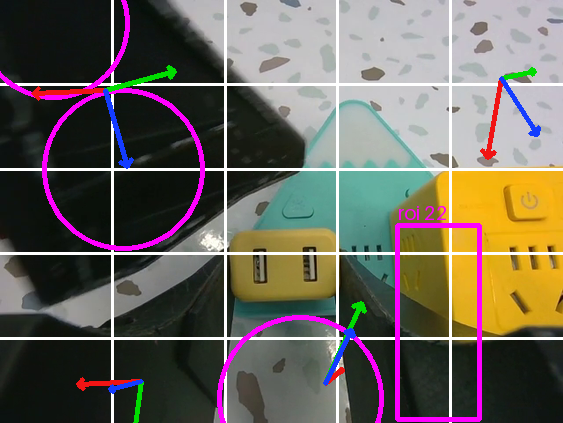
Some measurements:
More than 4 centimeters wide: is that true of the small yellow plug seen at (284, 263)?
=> nope
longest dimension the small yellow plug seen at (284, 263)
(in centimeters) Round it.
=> 4 centimeters
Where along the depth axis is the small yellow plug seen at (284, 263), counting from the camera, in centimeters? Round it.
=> 13 centimeters
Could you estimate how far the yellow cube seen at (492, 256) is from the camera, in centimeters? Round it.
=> 11 centimeters
